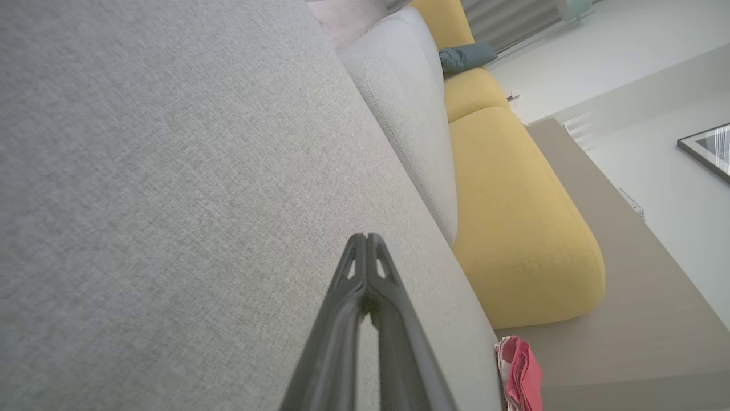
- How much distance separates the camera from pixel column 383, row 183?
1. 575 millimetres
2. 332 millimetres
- 2
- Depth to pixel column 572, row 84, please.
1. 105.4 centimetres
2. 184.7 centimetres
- 2
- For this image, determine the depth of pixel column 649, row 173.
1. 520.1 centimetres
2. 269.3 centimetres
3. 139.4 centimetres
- 3
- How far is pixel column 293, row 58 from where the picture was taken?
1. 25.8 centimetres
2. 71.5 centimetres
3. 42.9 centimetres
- 1
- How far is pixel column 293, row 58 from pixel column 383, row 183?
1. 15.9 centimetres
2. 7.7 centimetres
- 1
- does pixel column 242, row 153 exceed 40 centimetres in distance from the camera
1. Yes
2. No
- 2
